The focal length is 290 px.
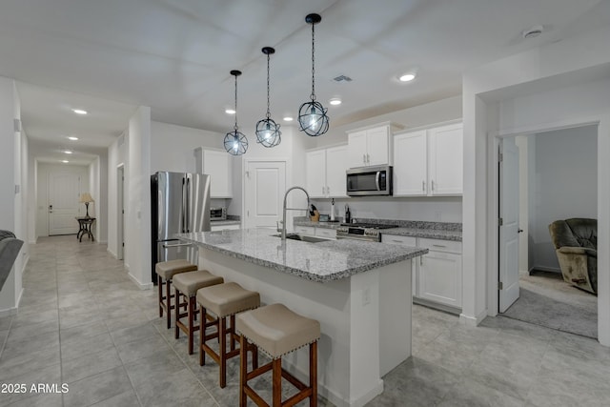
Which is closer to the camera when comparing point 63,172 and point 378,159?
point 378,159

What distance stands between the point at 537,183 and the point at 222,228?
5694mm

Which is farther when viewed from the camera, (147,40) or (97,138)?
(97,138)

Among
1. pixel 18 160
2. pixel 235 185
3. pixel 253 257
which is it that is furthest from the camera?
pixel 235 185

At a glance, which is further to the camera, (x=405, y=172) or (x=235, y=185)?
(x=235, y=185)

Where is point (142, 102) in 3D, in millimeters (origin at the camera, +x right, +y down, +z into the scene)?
(-2269, -1410, 4105)

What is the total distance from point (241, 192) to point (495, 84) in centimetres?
408

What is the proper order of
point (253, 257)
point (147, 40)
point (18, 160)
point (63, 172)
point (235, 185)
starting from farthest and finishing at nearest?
point (63, 172) → point (235, 185) → point (18, 160) → point (147, 40) → point (253, 257)

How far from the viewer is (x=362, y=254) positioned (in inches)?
78.9

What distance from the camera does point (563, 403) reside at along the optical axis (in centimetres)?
188

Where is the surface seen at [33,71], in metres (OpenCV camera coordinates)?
(-2.88, -1.40, 3.12)

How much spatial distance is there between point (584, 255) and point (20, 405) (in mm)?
5985

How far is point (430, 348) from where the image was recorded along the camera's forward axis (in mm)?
2559

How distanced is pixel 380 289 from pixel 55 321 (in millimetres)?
3437

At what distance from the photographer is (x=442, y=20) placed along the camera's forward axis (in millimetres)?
2230

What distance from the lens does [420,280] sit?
3541 millimetres

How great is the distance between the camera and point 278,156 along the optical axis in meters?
5.39

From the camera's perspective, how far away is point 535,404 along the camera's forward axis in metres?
1.87

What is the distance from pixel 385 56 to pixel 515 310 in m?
3.19

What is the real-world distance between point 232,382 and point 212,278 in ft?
2.81

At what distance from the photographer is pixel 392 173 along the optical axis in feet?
13.6

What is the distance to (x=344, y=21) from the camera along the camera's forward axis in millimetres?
2252

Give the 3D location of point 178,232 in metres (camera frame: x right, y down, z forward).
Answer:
(-1.95, 0.44, 4.54)
